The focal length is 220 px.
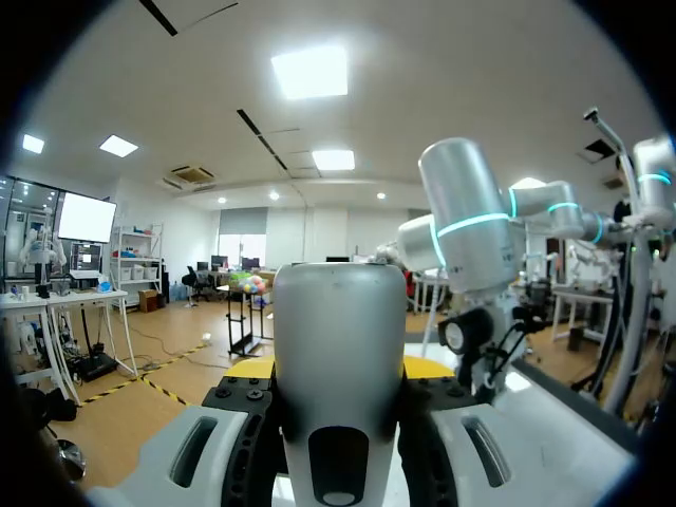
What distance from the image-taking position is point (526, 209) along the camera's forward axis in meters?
0.549

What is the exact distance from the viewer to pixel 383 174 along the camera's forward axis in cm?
378.2

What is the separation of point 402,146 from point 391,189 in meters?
1.583

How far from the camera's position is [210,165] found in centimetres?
304.5

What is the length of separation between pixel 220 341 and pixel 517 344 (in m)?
2.975

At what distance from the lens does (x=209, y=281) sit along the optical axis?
15.842 ft

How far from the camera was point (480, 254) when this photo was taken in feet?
0.678

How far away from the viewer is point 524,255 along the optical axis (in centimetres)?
392.8

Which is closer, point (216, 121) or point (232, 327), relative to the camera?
point (216, 121)

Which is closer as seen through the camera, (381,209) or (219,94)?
(219,94)

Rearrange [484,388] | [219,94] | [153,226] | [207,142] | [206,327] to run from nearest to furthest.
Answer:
[484,388]
[219,94]
[207,142]
[206,327]
[153,226]

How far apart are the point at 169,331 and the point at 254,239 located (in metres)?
3.180

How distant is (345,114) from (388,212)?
308.6 centimetres

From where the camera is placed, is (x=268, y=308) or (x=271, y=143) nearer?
(x=271, y=143)

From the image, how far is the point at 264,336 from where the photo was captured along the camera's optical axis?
2.805 metres

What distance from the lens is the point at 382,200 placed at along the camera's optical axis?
16.103 ft

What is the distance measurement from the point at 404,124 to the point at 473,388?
2706 millimetres

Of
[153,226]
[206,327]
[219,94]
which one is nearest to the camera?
[219,94]

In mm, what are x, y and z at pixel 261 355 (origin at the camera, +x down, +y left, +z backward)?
(1032, 895, -2185)

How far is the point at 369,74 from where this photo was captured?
4.685ft

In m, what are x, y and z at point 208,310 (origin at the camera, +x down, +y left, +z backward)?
(0.991, 2.731, -3.885)

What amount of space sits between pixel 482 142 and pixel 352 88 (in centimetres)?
182.0

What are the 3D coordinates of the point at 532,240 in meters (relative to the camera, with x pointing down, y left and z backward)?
(-0.497, -4.493, -3.877)
